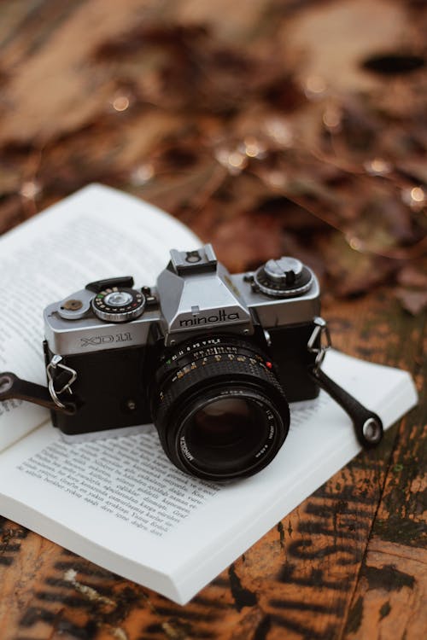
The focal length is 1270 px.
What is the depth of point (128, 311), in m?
0.603
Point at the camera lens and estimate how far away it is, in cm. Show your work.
Position in the image: (219, 408)
Edge pixels: (195, 341), (244, 474)
Size in the image = sqrt((244 - 195)**2 + (474 - 341)**2) = 142 px
Physical size ~ 6.6 cm
Distance from the camera = focal length * physical size / size in the image = 1270 * 6.6 / 142 = 59.0 cm
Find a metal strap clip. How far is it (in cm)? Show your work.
Position in the image: (320, 347)
Edge pixels: (315, 373), (321, 317)
Size in the image = sqrt((321 - 315)**2 + (373 - 317)**2) = 56 px
Physical size ~ 2.8 cm
Distance from the camera = focal length * physical size / size in the image = 1270 * 2.8 / 56 = 63.5 cm
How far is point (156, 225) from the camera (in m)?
0.714
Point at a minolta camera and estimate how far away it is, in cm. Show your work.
Position in the image: (188, 359)
Edge pixels: (47, 367), (316, 352)
Size in the image = sqrt((316 - 47)**2 + (367 - 352)**2) = 269 px
Physical size ~ 12.9 cm
Distance from the camera = focal length * physical size / size in the image = 1270 * 12.9 / 269 = 60.9 cm
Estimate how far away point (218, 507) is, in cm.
59.2
